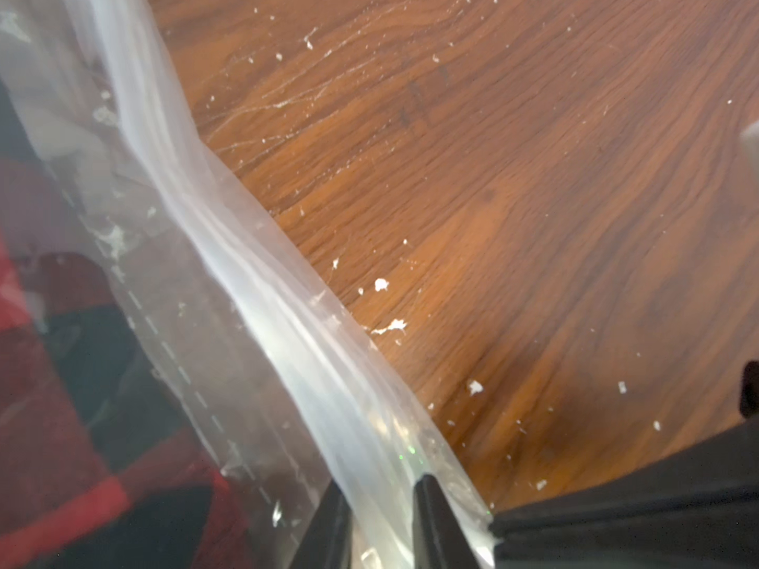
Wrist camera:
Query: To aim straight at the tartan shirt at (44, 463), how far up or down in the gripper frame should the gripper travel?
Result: 0.7 cm up
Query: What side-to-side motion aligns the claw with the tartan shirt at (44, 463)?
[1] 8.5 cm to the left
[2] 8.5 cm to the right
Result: [1]
